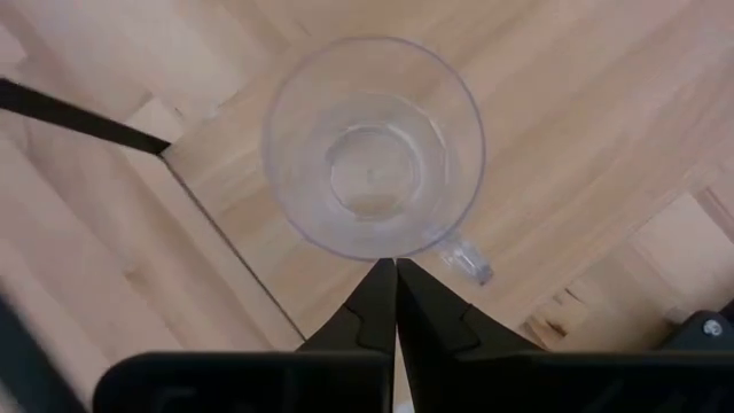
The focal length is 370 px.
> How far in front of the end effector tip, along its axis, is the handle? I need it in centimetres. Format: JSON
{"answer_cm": 9.8}
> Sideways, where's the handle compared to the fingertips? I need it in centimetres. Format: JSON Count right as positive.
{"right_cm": 4.4}
